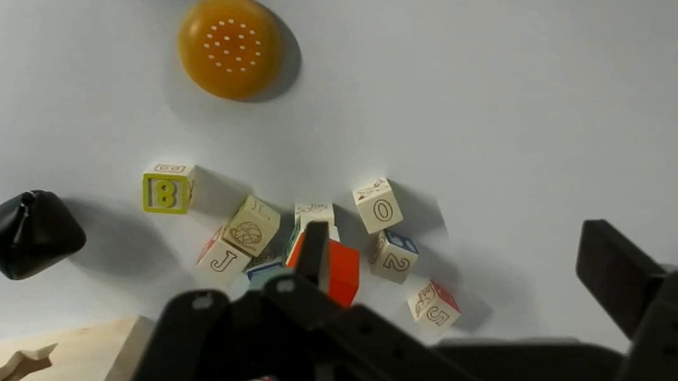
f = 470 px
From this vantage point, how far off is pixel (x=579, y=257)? 153 mm.
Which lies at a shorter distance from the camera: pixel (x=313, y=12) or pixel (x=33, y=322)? Pixel (x=313, y=12).
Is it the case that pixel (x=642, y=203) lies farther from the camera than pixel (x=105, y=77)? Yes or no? Yes.
